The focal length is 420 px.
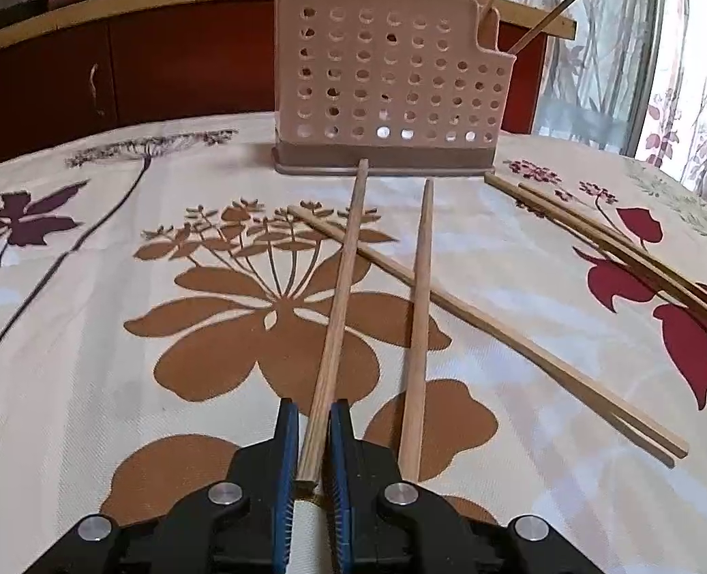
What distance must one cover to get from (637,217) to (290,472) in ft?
1.22

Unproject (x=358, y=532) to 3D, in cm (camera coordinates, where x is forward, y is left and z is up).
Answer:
(6.9, -0.2, -4.5)

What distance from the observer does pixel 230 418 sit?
126 mm

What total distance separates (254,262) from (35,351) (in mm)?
112

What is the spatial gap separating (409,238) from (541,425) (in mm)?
129

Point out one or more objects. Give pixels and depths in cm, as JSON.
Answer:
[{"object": "flowered tablecloth", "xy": [8, 346], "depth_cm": 13.6}, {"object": "chopstick", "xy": [340, 305], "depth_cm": 17.4}, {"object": "perforated pink utensil holder", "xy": [384, 80], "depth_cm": 26.6}]

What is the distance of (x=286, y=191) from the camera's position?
27.1 cm

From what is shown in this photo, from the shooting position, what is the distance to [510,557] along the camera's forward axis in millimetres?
61

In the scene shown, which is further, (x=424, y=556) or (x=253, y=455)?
(x=253, y=455)

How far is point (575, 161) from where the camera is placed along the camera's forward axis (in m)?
0.42

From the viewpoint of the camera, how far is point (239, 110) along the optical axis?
0.64 meters

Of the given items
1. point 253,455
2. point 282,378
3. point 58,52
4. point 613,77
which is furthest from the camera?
point 613,77

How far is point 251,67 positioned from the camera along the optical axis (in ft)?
1.95

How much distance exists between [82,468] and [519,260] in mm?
230

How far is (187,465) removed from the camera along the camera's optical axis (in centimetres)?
11.0

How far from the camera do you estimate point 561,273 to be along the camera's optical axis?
22.0 cm

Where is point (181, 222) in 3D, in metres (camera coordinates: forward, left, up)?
(0.229, 0.099, 0.039)

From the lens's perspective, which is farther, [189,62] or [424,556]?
[189,62]
